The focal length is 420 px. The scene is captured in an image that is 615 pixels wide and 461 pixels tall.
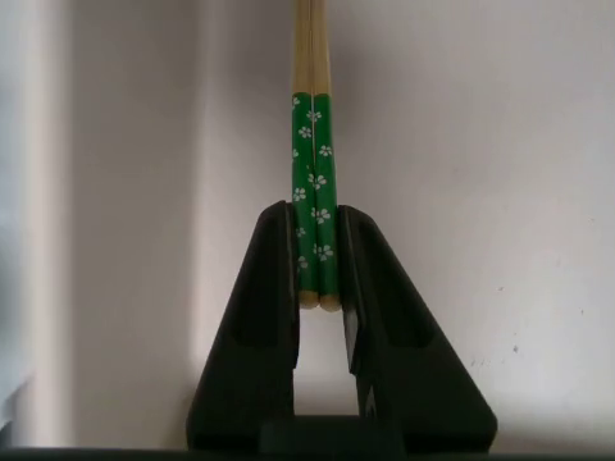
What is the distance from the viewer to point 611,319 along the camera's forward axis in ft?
0.89

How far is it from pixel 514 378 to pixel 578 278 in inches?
3.04

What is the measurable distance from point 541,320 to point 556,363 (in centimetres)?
3.1

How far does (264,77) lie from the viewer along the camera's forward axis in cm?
26.0

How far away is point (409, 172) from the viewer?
0.871 ft

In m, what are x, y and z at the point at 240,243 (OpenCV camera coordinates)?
(-0.046, 0.009, 0.284)

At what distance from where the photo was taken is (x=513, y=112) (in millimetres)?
251

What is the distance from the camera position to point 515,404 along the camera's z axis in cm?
28.9

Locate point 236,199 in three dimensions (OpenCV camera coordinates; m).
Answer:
(-0.048, -0.021, 0.278)

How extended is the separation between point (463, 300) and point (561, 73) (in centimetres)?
14.5

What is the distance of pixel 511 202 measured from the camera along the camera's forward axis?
26.2 centimetres

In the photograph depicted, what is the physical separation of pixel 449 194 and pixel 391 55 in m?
0.09

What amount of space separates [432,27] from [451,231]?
0.399 feet

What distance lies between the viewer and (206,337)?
11.35 inches

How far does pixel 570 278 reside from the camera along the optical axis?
0.27 meters

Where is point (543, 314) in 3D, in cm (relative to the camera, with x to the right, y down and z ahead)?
(15.0, 5.4, 27.5)

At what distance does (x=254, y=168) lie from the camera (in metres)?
0.27

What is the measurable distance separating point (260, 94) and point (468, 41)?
12.5cm
